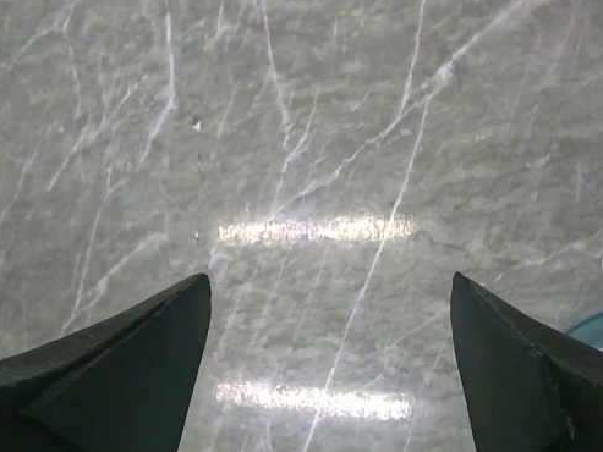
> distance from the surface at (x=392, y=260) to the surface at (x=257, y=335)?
Roughly 5.3 inches.
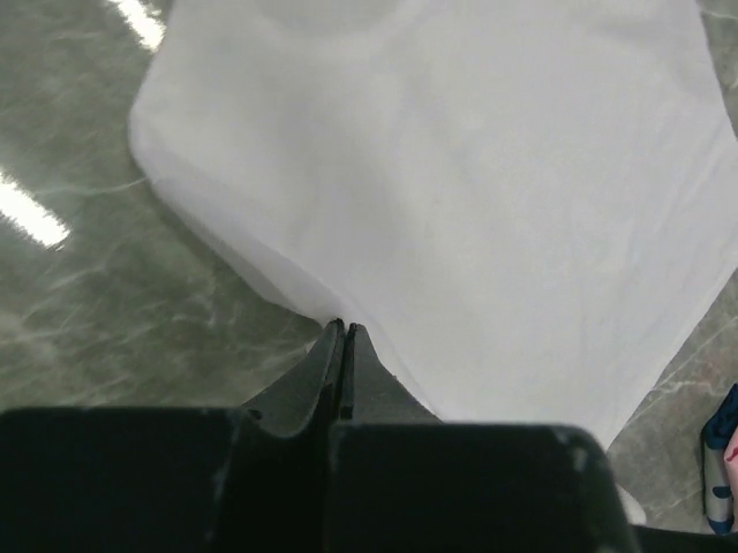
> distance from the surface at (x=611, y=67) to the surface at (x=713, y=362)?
Roughly 17.1 inches.
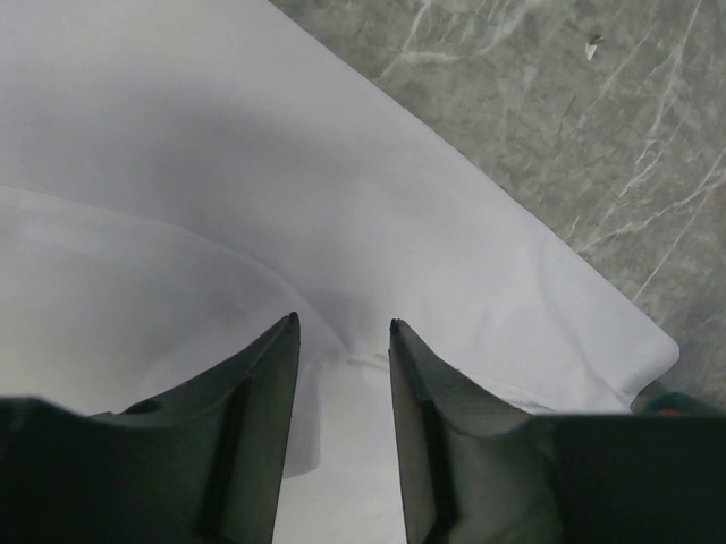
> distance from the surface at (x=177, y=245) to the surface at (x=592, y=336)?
Roughly 12.3 inches.
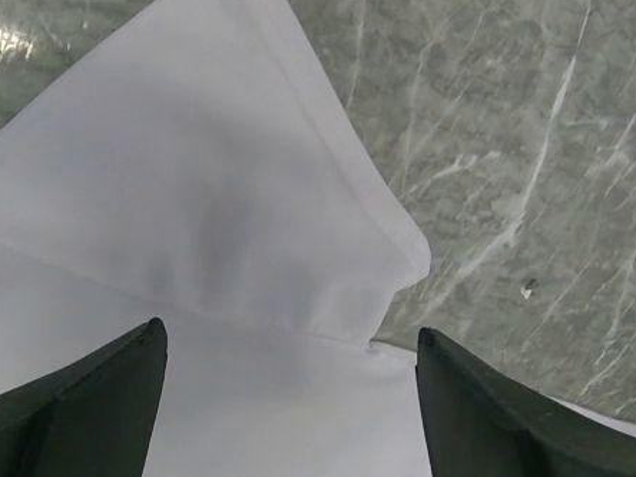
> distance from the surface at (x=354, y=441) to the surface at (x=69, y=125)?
Roughly 8.1 inches.
